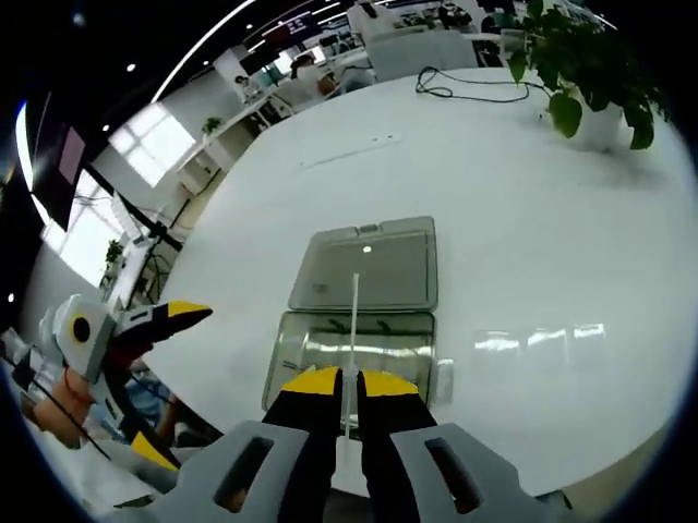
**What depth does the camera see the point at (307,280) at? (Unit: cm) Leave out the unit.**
28.4

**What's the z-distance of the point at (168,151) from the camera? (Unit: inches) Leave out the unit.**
134.6

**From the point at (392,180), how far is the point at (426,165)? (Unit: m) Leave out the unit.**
0.068

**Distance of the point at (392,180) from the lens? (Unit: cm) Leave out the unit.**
36.5

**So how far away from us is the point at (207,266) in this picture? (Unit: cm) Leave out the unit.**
49.3

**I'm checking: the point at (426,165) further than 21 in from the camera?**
no

